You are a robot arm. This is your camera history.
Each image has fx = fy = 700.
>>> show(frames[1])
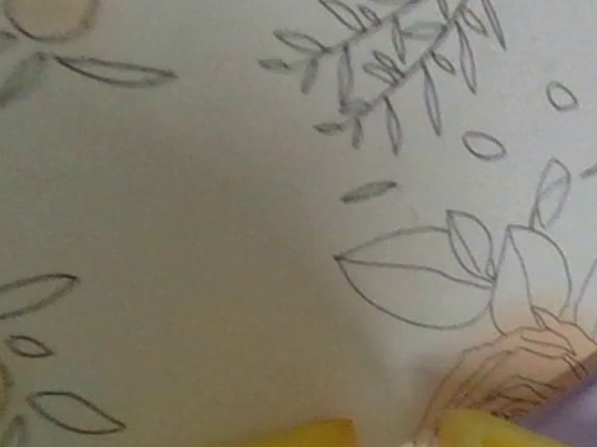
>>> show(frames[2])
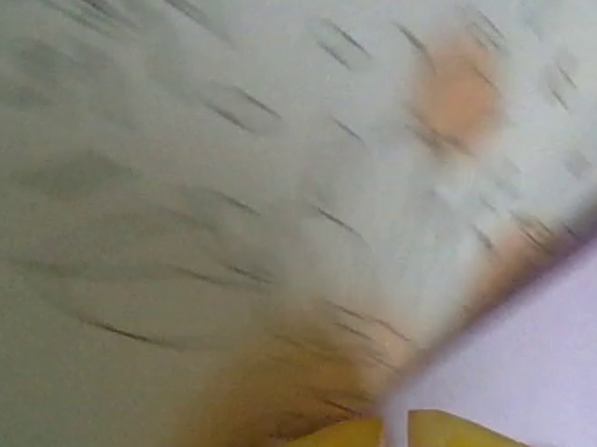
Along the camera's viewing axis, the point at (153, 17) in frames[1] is 8cm out.
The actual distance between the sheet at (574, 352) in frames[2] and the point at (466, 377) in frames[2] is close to 3cm.
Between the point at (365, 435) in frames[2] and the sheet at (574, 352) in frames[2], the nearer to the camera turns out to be the point at (365, 435) in frames[2].
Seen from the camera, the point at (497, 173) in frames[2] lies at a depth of 10cm.
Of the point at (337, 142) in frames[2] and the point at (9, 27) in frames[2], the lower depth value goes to the point at (9, 27) in frames[2].
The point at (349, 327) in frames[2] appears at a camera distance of 9cm.
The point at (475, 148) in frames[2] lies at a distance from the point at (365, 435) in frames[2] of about 4cm.
